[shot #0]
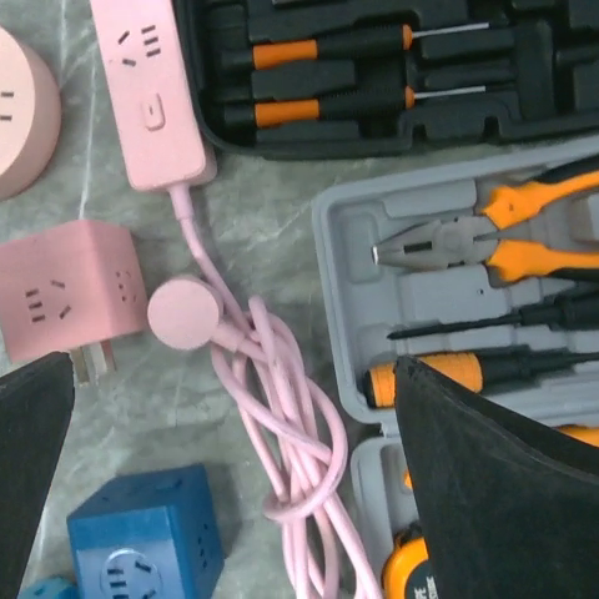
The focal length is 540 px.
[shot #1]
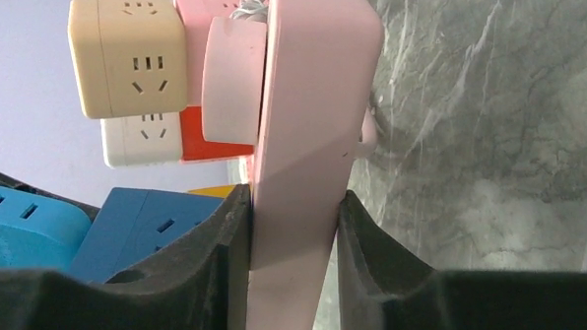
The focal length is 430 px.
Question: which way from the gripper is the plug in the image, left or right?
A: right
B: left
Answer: B

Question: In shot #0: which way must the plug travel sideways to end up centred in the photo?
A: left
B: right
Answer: B

